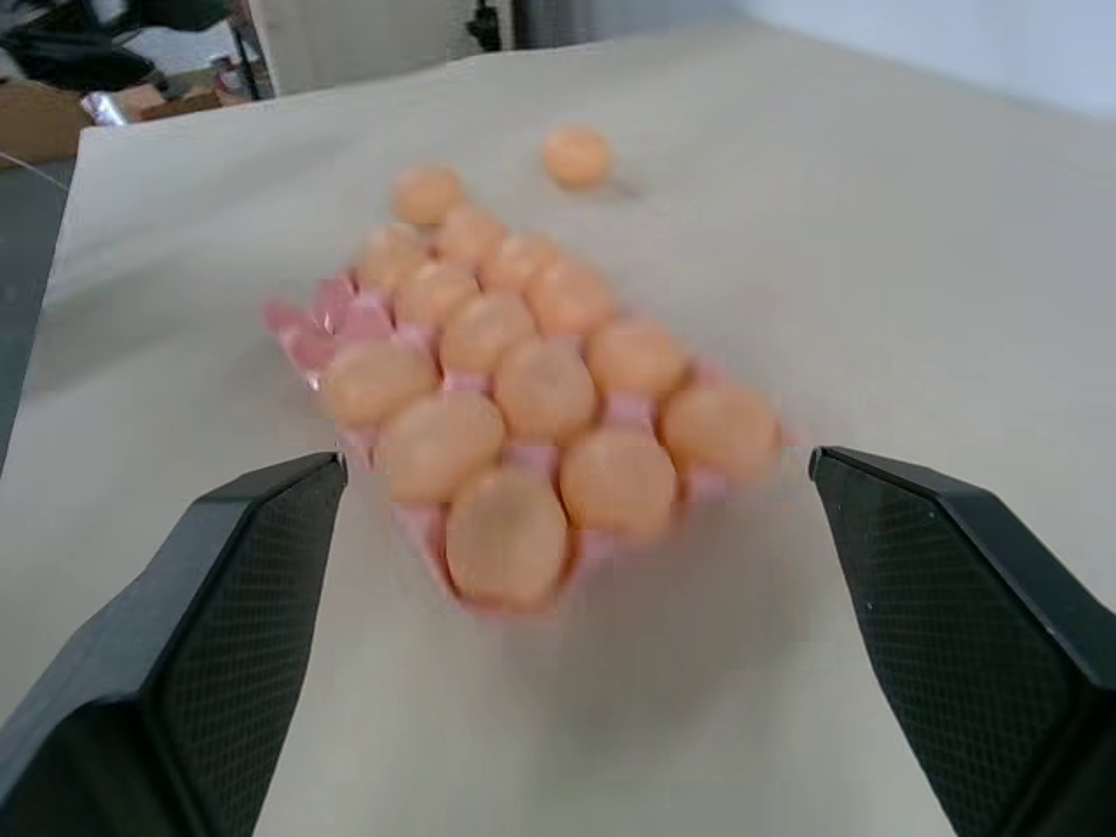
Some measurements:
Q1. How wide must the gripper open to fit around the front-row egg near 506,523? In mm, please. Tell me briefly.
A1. The estimated width of the front-row egg near 506,523 is 40 mm.

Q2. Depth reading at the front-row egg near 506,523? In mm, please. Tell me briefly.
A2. The camera is separated from the front-row egg near 506,523 by 220 mm.

